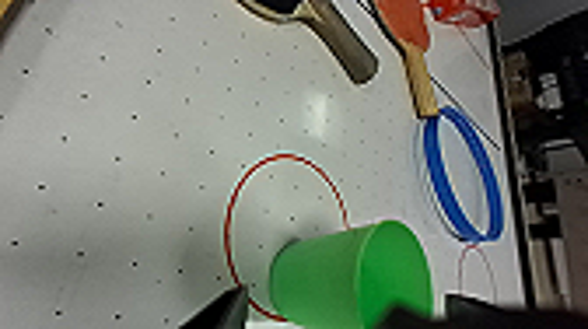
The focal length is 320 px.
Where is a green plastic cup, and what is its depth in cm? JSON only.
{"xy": [351, 274], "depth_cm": 15.8}
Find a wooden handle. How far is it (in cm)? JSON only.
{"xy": [418, 75], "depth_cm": 41.6}
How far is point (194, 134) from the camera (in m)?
0.206
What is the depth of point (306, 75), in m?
0.291
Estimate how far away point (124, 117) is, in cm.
18.0
